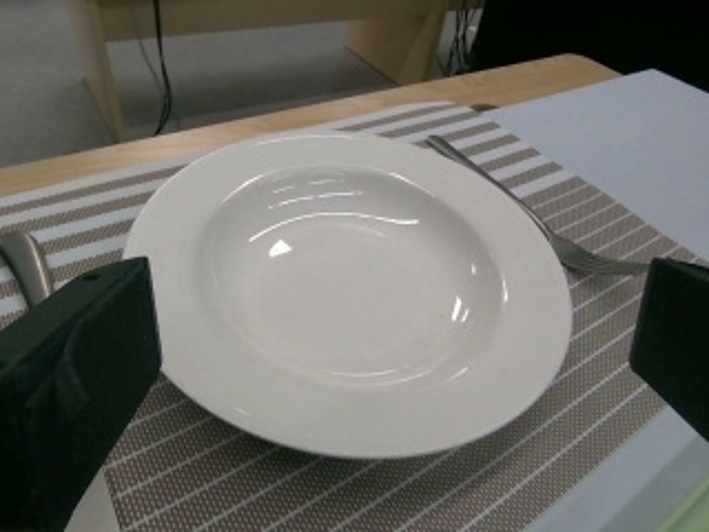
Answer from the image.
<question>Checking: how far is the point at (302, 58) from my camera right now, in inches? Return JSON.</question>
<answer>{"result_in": 88.3}</answer>
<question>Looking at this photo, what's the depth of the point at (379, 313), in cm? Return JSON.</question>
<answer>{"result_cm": 24.8}</answer>
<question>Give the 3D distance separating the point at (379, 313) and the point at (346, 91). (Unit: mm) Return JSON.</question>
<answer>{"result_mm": 1960}</answer>
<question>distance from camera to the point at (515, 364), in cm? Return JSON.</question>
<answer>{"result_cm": 20.5}</answer>
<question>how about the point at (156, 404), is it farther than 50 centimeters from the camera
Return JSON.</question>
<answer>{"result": false}</answer>
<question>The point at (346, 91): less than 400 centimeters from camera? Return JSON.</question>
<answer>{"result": true}</answer>
